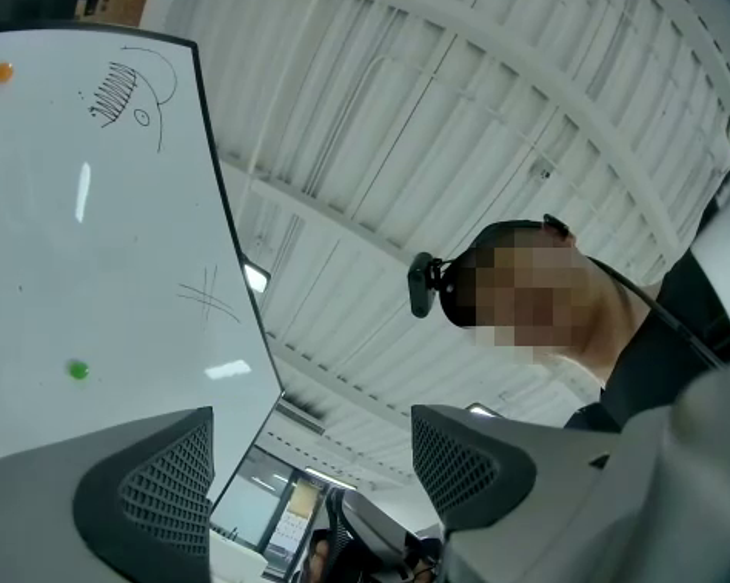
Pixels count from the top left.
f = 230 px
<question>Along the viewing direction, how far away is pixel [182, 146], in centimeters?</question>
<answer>34.5 cm</answer>
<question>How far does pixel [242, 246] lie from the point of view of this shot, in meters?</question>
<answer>1.983 m</answer>
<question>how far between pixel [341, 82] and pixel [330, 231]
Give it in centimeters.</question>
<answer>99.0 cm</answer>
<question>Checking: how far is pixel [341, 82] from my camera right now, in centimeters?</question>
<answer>117.1 cm</answer>
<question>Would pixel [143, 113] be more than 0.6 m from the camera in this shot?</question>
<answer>no</answer>
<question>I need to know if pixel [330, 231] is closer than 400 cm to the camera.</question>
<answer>yes</answer>
